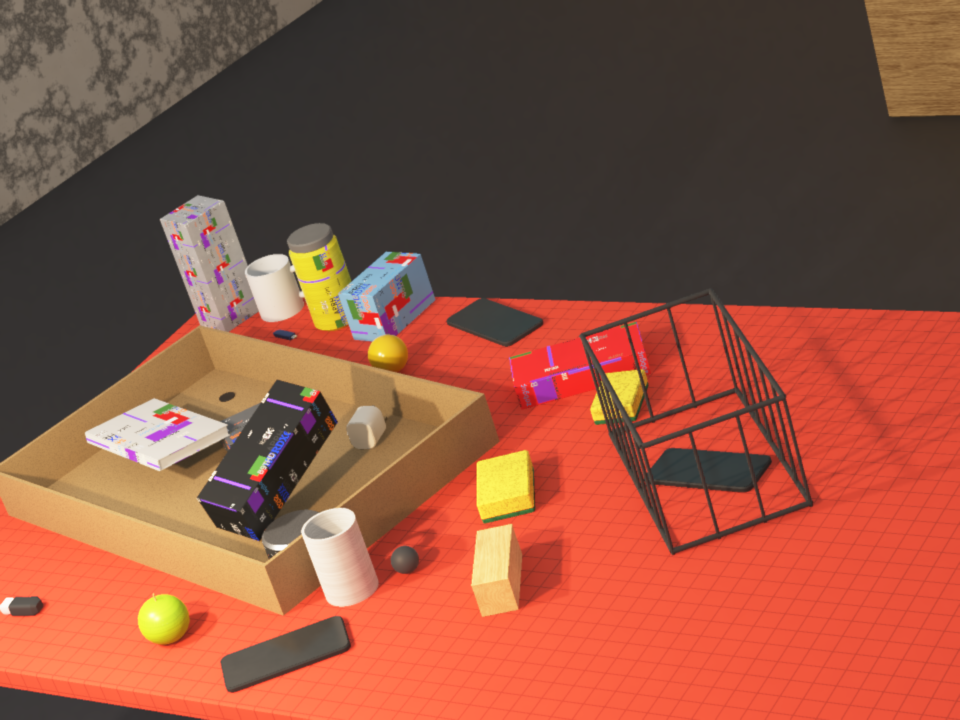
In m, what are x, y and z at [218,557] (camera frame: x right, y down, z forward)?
(-0.323, 0.244, 2.932)

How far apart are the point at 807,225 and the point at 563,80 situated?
1.186 m

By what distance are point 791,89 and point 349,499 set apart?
2687 millimetres

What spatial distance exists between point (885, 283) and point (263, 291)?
1.406m

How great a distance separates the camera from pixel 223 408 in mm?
3406

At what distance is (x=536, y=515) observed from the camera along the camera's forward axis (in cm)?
293.2

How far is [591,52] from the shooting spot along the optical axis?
5.888 meters

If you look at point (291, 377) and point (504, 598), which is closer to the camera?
point (504, 598)

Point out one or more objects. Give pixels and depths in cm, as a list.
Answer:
- jar [320, 274]: 347.7 cm
- box [267, 459]: 300.5 cm

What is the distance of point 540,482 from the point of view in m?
2.996

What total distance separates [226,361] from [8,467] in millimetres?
373

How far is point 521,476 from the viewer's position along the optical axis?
296.2 cm

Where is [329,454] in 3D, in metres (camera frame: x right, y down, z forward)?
(-0.203, 0.128, 3.203)

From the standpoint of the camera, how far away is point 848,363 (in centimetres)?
303.8

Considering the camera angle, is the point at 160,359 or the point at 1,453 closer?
the point at 160,359

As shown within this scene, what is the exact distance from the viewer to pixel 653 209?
502.4 centimetres

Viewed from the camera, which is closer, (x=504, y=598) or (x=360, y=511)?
(x=504, y=598)

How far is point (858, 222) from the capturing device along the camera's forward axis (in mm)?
4716
